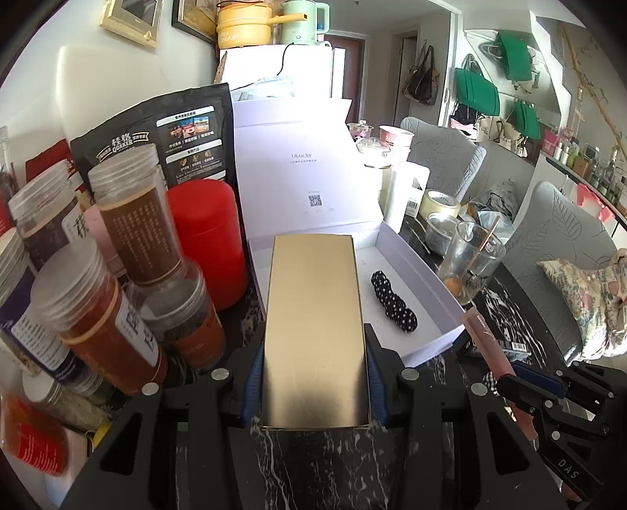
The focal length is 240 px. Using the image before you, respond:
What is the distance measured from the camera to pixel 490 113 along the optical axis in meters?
1.233

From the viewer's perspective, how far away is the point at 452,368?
24.9 cm

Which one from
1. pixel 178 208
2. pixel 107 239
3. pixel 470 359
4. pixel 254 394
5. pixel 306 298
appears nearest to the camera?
pixel 254 394

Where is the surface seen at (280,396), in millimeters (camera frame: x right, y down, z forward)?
(-13, 53, 86)

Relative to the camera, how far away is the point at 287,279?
0.378ft

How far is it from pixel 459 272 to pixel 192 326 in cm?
33.1

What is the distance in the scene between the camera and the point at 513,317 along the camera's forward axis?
304 mm

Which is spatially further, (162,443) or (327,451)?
(327,451)

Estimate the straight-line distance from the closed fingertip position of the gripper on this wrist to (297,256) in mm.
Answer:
41

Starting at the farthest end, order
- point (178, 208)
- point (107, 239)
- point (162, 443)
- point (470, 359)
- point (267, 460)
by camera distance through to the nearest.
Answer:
point (470, 359) → point (178, 208) → point (267, 460) → point (107, 239) → point (162, 443)

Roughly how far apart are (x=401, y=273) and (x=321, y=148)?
25.2cm

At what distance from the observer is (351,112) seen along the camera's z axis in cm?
331.9

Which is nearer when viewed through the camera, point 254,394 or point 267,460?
point 254,394

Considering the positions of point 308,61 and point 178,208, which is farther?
point 308,61

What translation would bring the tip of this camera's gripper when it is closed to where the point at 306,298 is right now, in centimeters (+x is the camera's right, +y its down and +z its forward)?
(-0.3, -2.0, -2.1)

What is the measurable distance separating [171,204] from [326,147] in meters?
0.285

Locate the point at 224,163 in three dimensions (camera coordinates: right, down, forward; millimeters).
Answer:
(-128, -150, 313)

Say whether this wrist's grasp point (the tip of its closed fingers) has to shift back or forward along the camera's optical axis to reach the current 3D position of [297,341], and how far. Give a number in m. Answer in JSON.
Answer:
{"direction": "back", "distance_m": 0.032}

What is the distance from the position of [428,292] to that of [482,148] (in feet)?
1.704

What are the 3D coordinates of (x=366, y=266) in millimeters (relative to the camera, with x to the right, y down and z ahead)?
(87, 1, 379)

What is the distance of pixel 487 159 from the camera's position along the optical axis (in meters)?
1.680

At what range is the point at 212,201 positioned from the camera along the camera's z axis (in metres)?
0.229

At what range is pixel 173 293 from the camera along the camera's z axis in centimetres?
18.1

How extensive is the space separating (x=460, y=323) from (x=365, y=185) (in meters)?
0.265

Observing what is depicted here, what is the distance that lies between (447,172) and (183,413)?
2.657ft

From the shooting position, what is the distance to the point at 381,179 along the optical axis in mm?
420

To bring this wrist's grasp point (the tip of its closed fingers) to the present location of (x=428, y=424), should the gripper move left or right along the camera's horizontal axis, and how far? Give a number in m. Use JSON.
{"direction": "right", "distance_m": 0.034}
